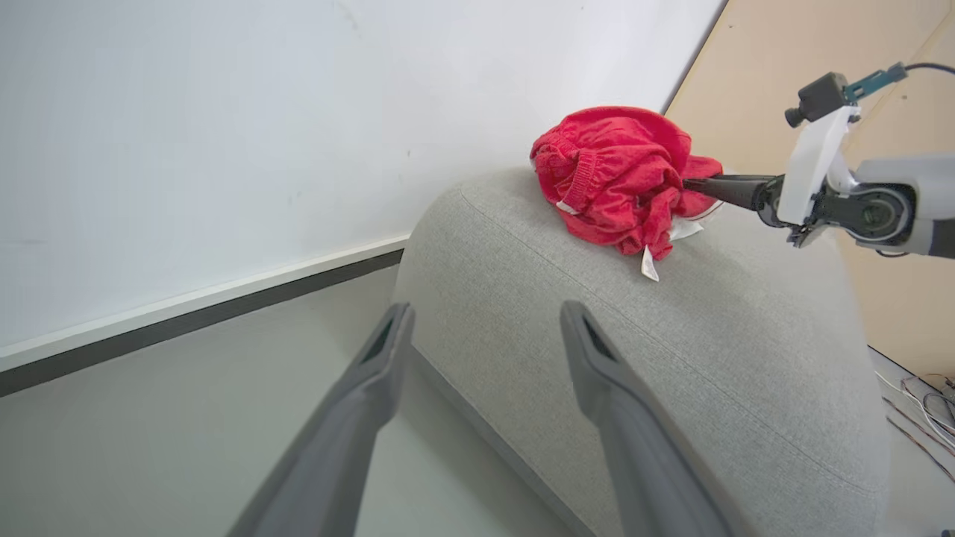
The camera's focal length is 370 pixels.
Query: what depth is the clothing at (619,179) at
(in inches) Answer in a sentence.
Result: The camera is separated from the clothing at (619,179) by 14.4 in.
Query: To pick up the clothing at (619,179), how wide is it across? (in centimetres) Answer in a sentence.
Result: To fit around the clothing at (619,179), the fingers should spread 17.2 cm.
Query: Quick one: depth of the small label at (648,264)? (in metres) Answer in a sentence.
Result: In camera coordinates, the small label at (648,264) has a depth of 0.367 m.
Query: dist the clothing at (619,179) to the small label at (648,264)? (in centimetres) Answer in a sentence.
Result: The real-world distance between the clothing at (619,179) and the small label at (648,264) is approximately 9.1 cm.
